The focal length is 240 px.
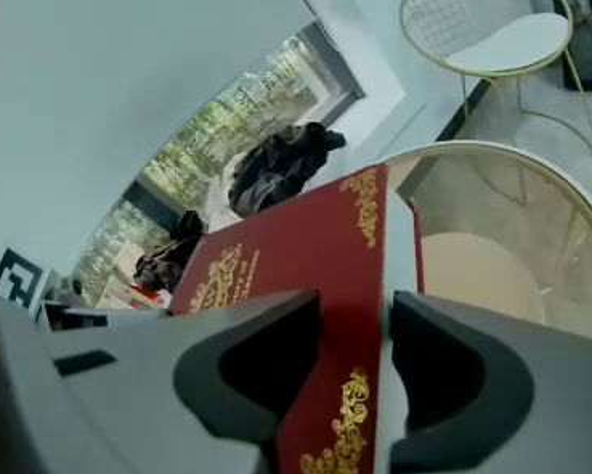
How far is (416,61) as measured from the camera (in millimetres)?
656

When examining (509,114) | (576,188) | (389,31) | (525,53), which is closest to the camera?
(576,188)

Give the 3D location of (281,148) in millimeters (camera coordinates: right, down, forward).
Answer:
(-53, -270, 731)

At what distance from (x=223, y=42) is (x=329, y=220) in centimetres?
80.4

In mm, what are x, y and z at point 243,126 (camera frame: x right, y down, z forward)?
(-264, -496, 1064)

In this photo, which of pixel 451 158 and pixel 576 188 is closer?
pixel 576 188

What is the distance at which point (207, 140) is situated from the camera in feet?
3.400

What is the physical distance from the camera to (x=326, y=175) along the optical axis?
2.315 ft

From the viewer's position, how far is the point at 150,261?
0.842 m

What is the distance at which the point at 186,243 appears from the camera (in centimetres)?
80.9

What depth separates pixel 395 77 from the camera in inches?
26.37

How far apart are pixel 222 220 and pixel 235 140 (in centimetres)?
43.7

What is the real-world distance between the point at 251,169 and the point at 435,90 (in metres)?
0.792

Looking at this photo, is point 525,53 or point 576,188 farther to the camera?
point 525,53

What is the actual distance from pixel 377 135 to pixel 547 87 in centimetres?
92.7

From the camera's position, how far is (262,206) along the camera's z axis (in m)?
0.697

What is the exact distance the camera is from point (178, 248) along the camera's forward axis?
79.8 centimetres

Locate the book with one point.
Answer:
[300,253]
